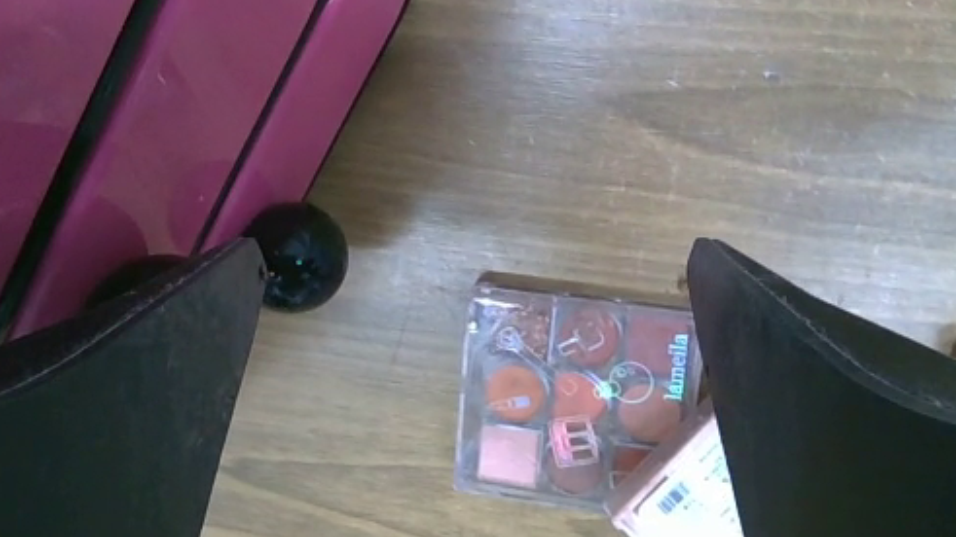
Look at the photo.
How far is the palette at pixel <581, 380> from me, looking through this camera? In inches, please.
9.1 inches.
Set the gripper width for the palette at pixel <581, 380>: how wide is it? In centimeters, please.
6.9 centimeters.
